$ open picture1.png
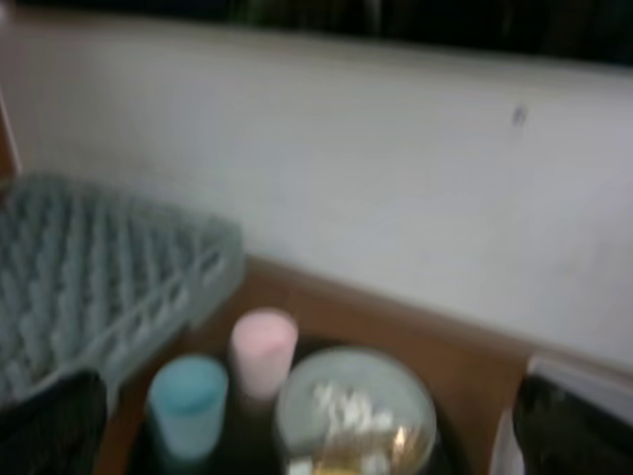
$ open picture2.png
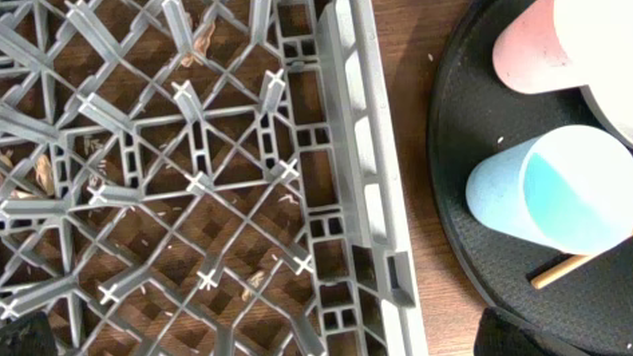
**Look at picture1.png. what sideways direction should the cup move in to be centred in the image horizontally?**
right

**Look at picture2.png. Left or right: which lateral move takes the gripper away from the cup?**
left

